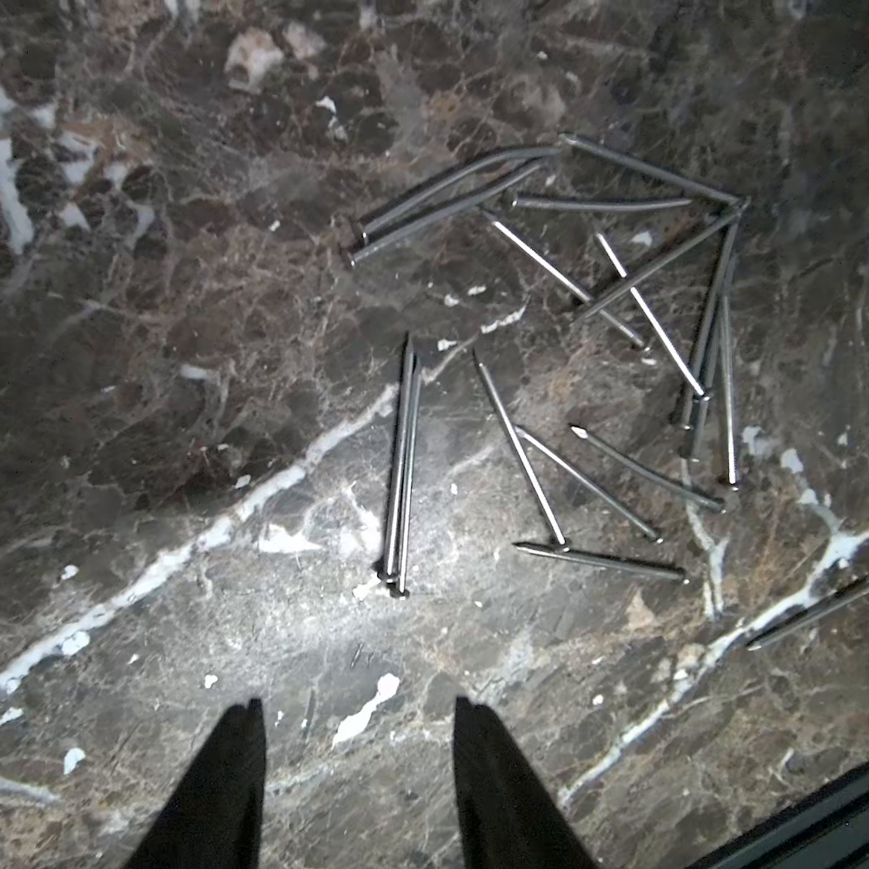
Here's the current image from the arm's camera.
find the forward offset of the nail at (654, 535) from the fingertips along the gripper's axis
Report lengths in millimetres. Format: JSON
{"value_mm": 93}
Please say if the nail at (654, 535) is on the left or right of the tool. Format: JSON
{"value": "right"}
